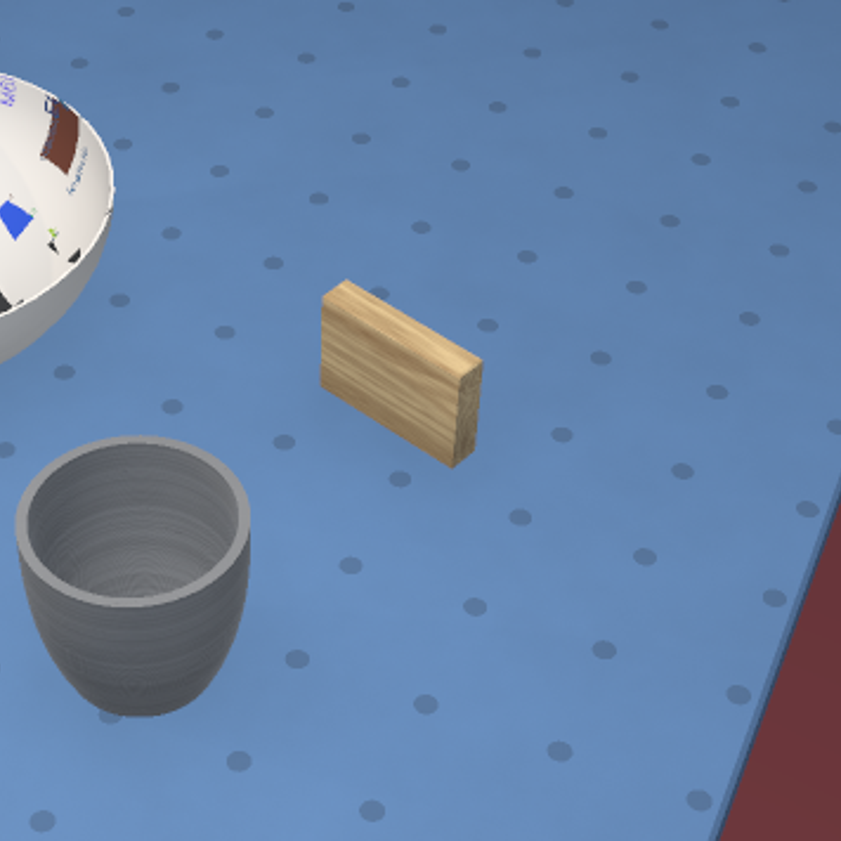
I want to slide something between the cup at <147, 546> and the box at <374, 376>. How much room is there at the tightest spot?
Roughly 10.5cm
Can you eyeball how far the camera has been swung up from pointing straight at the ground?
Roughly 46°
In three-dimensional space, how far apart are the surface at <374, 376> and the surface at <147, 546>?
Roughly 11.9cm
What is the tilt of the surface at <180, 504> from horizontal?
Roughly 86°
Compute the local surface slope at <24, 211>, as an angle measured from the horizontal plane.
Roughly 44°
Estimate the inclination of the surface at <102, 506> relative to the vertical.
Roughly 5°
